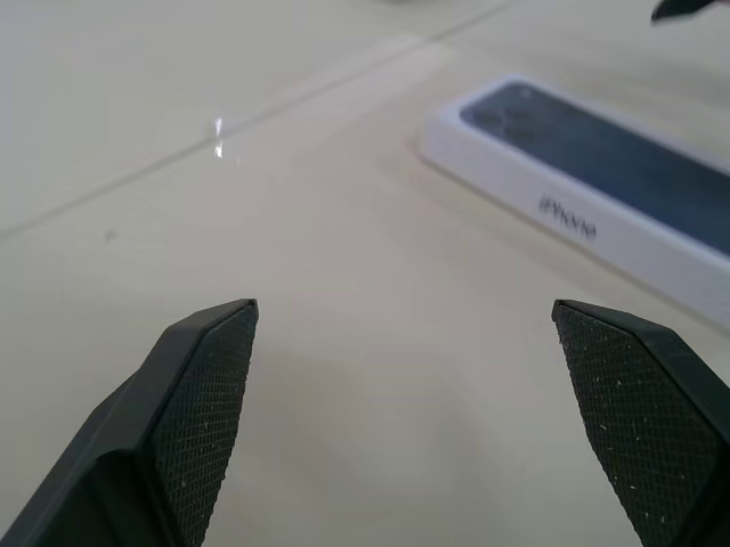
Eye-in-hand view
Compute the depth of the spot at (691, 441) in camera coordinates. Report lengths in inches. 2.4 inches
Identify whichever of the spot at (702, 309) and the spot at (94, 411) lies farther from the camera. the spot at (702, 309)
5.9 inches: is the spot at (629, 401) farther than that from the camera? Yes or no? no
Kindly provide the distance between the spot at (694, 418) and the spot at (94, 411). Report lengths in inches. 3.2 inches
